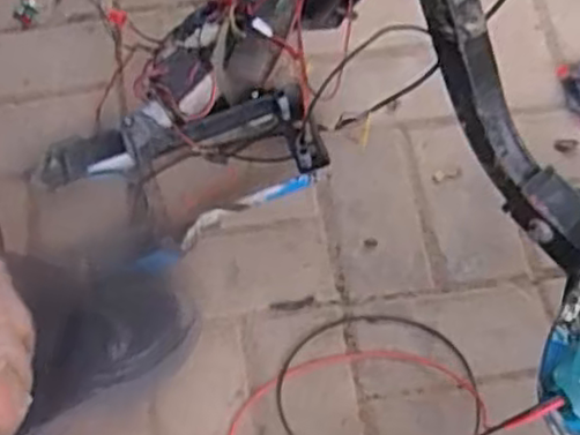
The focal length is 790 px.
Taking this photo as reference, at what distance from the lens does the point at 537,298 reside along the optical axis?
79.0 cm

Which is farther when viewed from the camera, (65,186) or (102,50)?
(102,50)

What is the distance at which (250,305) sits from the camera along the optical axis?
76.9 centimetres

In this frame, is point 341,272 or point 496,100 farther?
point 341,272

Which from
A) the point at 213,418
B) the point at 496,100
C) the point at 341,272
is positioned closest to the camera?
the point at 496,100

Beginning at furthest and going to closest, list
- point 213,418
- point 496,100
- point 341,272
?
point 341,272 → point 213,418 → point 496,100

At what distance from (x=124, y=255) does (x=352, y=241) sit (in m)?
0.230

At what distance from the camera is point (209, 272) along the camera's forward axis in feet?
2.574

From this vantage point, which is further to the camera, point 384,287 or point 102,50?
point 102,50

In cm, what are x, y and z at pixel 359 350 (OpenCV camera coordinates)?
(6.7, 12.8, 74.5)

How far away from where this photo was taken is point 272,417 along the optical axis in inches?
28.23

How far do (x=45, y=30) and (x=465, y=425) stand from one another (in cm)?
62.8

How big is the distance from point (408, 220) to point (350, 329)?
0.450 feet

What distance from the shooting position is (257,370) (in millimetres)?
739

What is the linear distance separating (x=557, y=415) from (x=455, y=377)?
0.199 meters

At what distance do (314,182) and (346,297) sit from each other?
11.9 centimetres

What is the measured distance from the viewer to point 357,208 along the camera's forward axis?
82.0 cm

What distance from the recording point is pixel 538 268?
804mm

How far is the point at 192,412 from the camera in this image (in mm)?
721

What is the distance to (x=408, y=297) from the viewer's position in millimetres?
777

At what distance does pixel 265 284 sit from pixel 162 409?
158 millimetres

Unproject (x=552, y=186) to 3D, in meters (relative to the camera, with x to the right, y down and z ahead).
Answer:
(0.207, -0.023, 0.630)

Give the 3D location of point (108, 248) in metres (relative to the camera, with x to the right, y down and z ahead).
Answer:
(-0.177, 0.032, 0.760)
